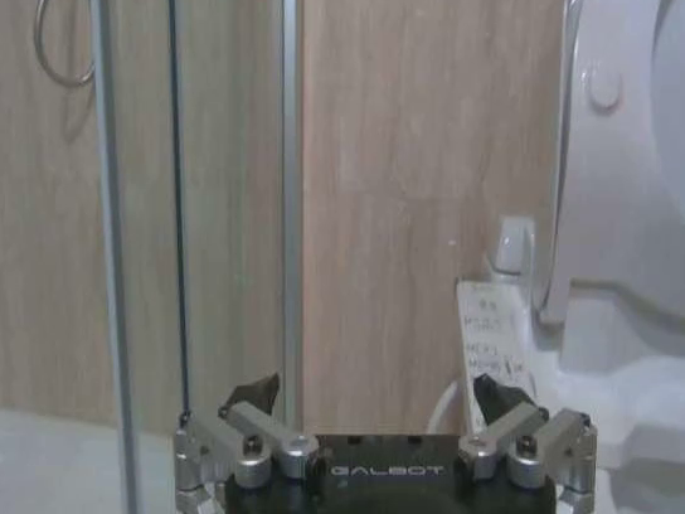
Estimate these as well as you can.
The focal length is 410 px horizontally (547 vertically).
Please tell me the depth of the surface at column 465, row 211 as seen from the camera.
I'd estimate 30.3 in.

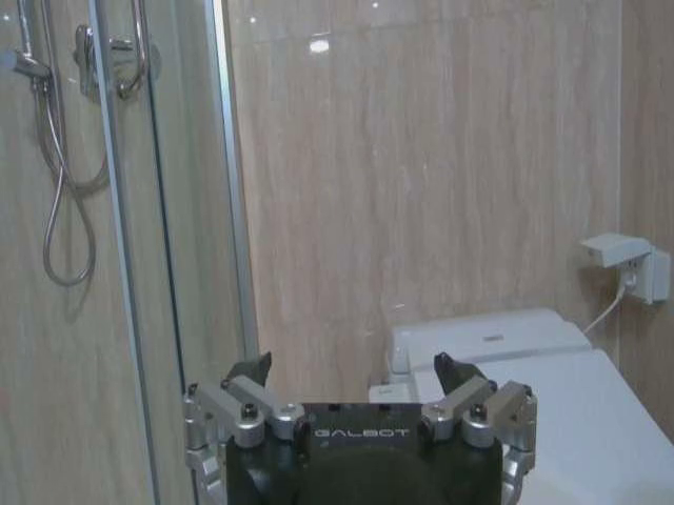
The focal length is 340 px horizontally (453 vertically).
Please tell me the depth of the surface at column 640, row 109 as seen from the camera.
I'd estimate 35.0 in.

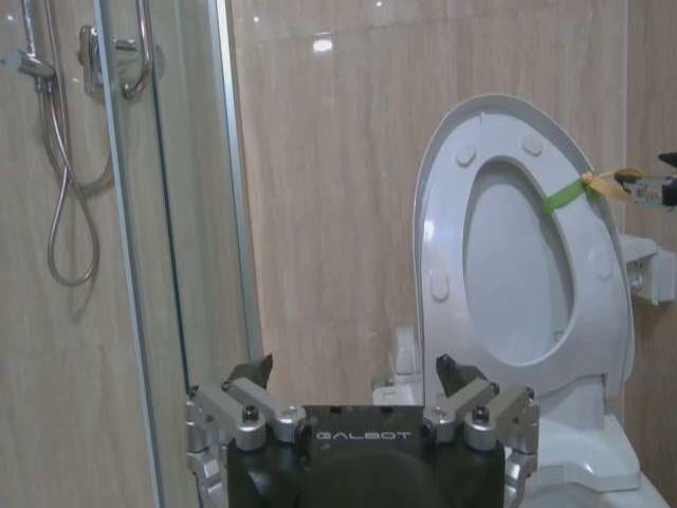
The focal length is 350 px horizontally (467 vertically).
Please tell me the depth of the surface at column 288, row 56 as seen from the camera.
I'd estimate 37.2 in.

